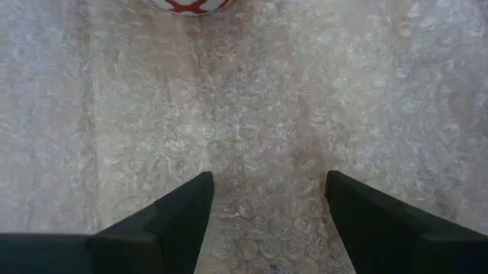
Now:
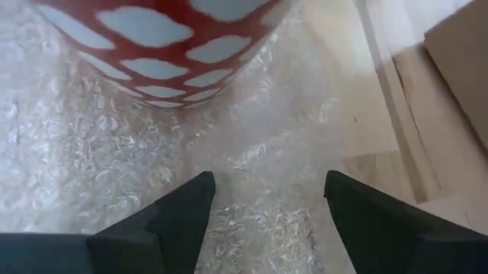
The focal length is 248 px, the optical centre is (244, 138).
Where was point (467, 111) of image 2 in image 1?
out of view
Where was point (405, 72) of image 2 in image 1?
out of view
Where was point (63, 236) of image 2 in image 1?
on the gripper
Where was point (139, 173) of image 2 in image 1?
[264, 115]
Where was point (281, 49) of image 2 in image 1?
out of view
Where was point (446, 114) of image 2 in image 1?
out of view
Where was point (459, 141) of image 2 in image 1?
out of view
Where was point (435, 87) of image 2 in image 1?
out of view
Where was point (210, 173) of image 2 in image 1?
on the gripper
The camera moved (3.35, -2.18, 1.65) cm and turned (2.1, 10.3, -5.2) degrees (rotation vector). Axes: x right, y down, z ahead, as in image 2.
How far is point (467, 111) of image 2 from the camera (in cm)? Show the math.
Same point in image 1: out of view, so can't triangulate
Depth by eye: about 16.4 cm
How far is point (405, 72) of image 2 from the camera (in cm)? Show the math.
Same point in image 1: out of view, so can't triangulate
Depth by eye: about 16.7 cm
